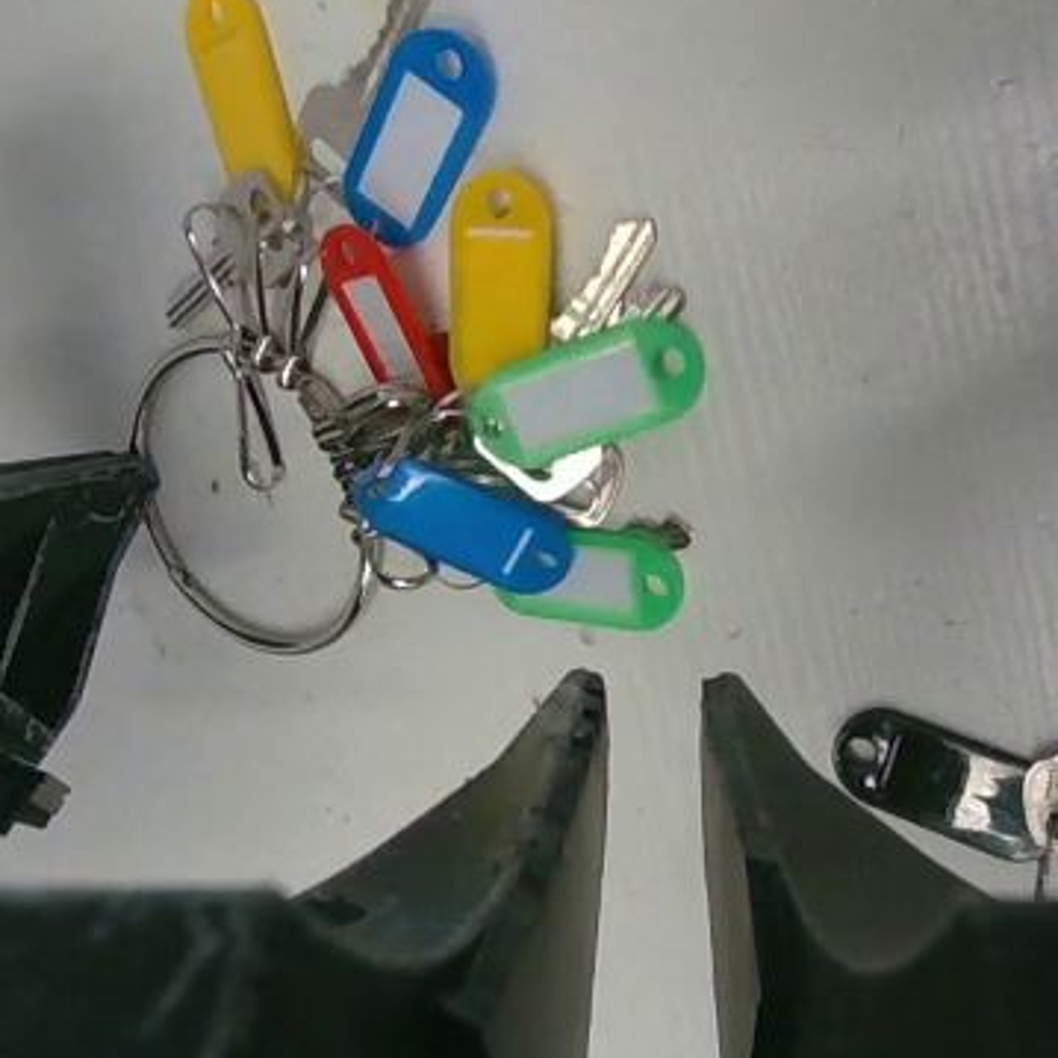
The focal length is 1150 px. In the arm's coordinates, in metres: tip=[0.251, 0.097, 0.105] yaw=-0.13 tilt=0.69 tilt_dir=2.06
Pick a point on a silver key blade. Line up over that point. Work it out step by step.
Silver key blade: at (590, 310)
Spot straight below the gripper: (854, 510)
Offset right in the picture ≈ -0.057 m
Offset up in the picture ≈ 0.036 m
Picture right, in the arm's axes = (cos(yaw), sin(yaw)) = (cos(-0.13), sin(-0.13)) = (0.992, -0.130)
Picture up, in the arm's axes = (-sin(yaw), cos(yaw)) = (0.130, 0.992)
Move = offset right × picture right + offset up × picture up = -0.057 × (0.992, -0.130) + 0.036 × (0.130, 0.992) = (-0.052, 0.043) m
New position = tip + move = (0.251, 0.097) + (-0.052, 0.043) = (0.199, 0.140) m
Distance to move = √((-0.052)² + 0.043²) = 0.067 m
Lined up to begin with (within 0.02 m)? 0.067 ≥ 0.02, so no
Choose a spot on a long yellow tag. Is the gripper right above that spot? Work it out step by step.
Long yellow tag: at (225, 25)
Spot straight below the gripper: (854, 510)
Offset right in the picture ≈ -0.146 m
Offset up in the picture ≈ 0.094 m
Picture right, in the arm's axes = (cos(yaw), sin(yaw)) = (cos(-0.13), sin(-0.13)) = (0.992, -0.130)
Picture up, in the arm's axes = (-sin(yaw), cos(yaw)) = (0.130, 0.992)
Move = offset right × picture right + offset up × picture up = -0.146 × (0.992, -0.130) + 0.094 × (0.130, 0.992) = (-0.133, 0.112) m
New position = tip + move = (0.251, 0.097) + (-0.133, 0.112) = (0.118, 0.209) m
Distance to move = √((-0.133)² + 0.112²) = 0.174 m
Lined up (within 0.02 m)? 0.174 ≥ 0.02, so no
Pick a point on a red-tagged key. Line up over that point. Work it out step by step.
Red-tagged key: at (387, 328)
Spot straight below the gripper: (854, 510)
Offset right in the picture ≈ -0.110 m
Offset up in the picture ≈ 0.029 m
Picture right, in the arm's axes = (cos(yaw), sin(yaw)) = (cos(-0.13), sin(-0.13)) = (0.992, -0.130)
Picture up, in the arm's axes = (-sin(yaw), cos(yaw)) = (0.130, 0.992)
Move = offset right × picture right + offset up × picture up = -0.110 × (0.992, -0.130) + 0.029 × (0.130, 0.992) = (-0.105, 0.043) m
New position = tip + move = (0.251, 0.097) + (-0.105, 0.043) = (0.146, 0.140) m
Distance to move = √((-0.105)² + 0.043²) = 0.113 m
Lined up to begin with (within 0.02 m)? 0.113 ≥ 0.02, so no
